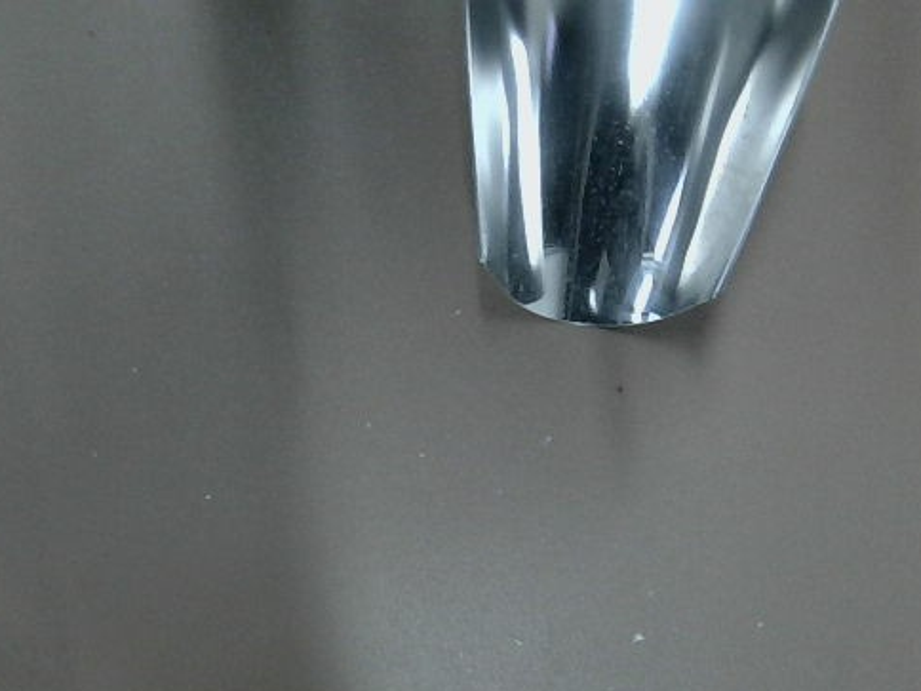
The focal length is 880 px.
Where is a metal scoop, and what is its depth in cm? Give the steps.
Location: (653, 153)
Opposite edges: (472, 163), (775, 163)
Apparent span = 775 - 472 = 303 px
Actual span: about 8.4 cm
Distance = focal length * actual span / apparent span = 880 * 8.4 / 303 = 24.4 cm
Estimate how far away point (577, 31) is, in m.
0.236
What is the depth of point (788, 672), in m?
0.288
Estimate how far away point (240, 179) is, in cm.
26.4
